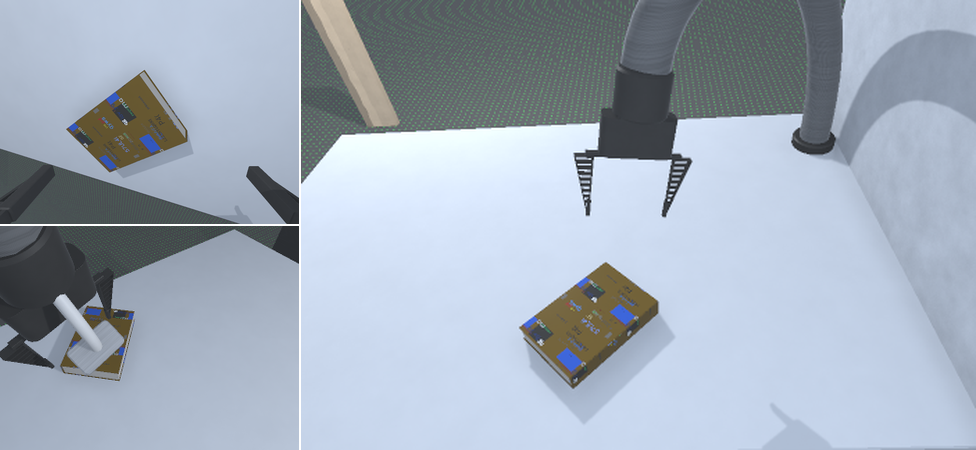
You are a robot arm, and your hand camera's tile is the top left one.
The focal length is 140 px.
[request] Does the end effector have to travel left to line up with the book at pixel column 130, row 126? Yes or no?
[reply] yes
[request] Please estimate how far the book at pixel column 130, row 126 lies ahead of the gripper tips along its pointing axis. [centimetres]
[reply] 13.7
